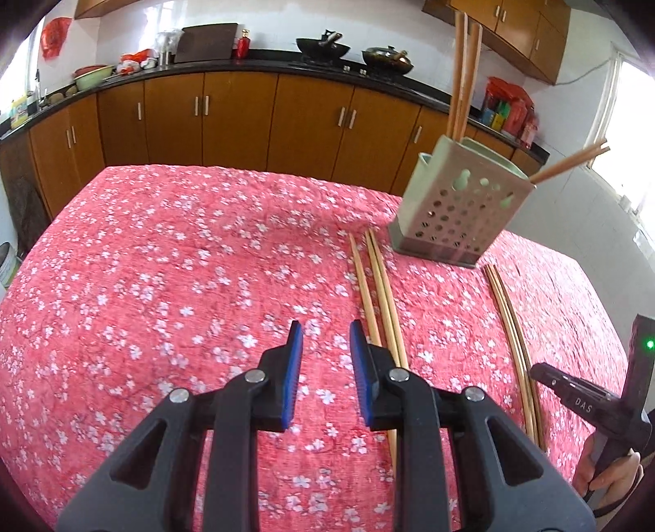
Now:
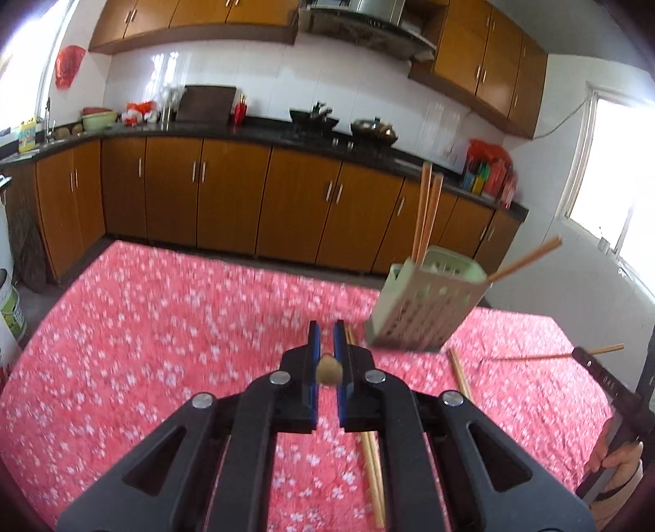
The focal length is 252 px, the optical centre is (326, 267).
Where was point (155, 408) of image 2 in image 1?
[124, 331]
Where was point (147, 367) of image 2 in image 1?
[121, 282]
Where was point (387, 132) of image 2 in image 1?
[402, 59]
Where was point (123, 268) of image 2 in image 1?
[110, 187]
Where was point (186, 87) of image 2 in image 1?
[184, 29]
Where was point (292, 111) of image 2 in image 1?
[299, 40]
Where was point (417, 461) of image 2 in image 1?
on the gripper
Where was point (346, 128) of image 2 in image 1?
[358, 56]
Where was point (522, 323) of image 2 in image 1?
[551, 258]
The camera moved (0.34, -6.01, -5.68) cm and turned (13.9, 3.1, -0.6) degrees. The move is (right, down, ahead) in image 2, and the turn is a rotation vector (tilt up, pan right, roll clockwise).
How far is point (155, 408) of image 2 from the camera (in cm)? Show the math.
In image 1: (124, 331)
Lens distortion: too large to triangulate
Estimated depth ~ 17.9 cm
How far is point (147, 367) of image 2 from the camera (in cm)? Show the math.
In image 1: (121, 282)
Lens distortion: too large to triangulate
Estimated depth ~ 21.2 cm
